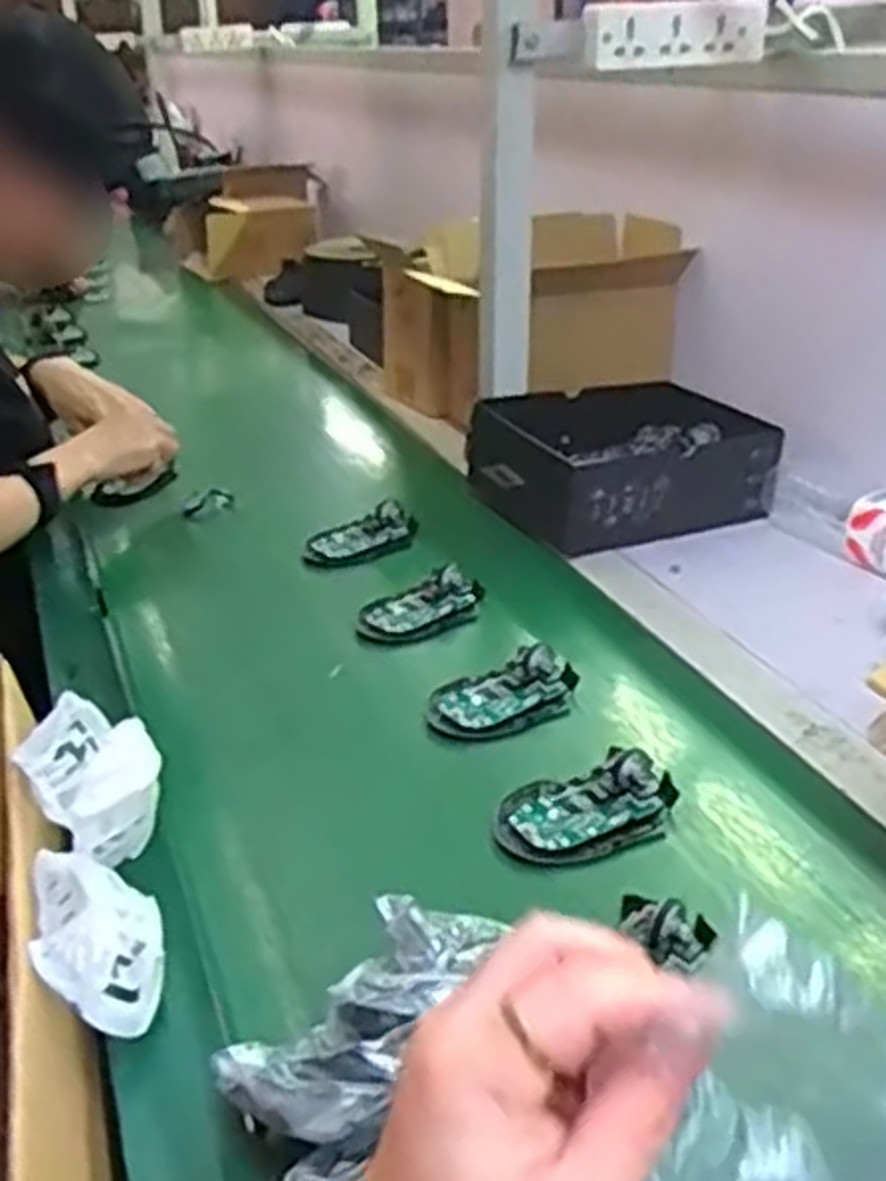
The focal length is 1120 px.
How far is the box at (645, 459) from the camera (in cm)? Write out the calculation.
Edge pixels: (468, 481), (782, 455)
Physical span ≈ 30.8 cm
Span in the image = √((782 − 468)² + (481 − 455)²) = 315 px
Depth = focal length × physical span ÷ span in the image = 1120 × 30.8 ÷ 315 = 109.5 cm
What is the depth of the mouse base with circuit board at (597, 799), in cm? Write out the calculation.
Edge pixels: (499, 848), (671, 775)
Physical span ≈ 11.2 cm
Span in the image = √((671 − 499)² + (848 − 775)²) = 187 px
Depth = focal length × physical span ÷ span in the image = 1120 × 11.2 ÷ 187 = 67.1 cm
